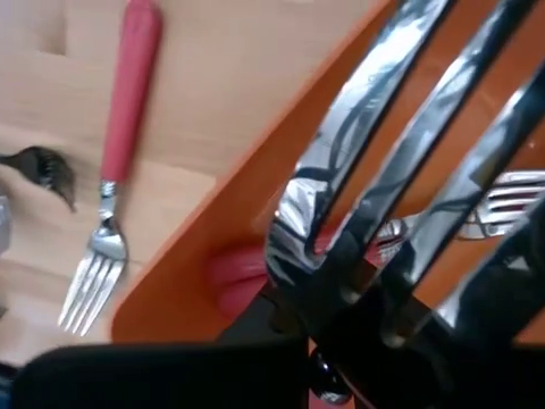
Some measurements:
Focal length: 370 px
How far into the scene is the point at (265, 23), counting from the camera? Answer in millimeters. I'd estimate 183 millimeters.
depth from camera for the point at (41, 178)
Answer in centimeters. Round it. I'd estimate 24 centimeters.
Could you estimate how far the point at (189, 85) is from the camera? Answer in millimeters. The camera is 202 millimeters from the point at (189, 85).
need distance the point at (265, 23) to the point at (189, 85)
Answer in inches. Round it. Around 2 inches.
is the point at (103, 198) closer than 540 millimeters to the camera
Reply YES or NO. YES
